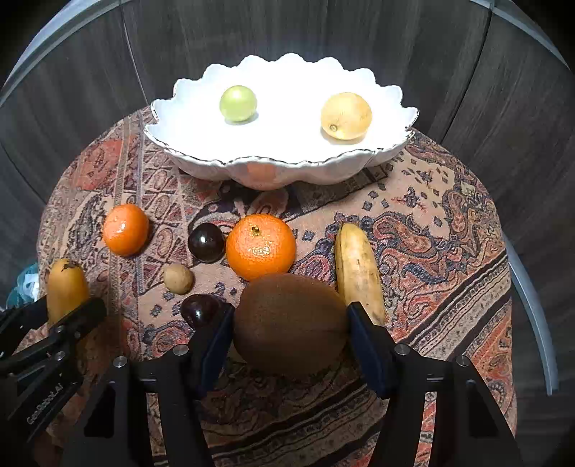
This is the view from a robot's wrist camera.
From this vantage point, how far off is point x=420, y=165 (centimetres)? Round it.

22

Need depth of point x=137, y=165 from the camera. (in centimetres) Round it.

22

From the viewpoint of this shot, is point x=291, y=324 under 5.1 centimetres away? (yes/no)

no

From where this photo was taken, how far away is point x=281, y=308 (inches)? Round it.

4

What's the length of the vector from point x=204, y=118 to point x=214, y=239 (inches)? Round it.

7

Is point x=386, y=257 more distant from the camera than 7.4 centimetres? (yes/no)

yes

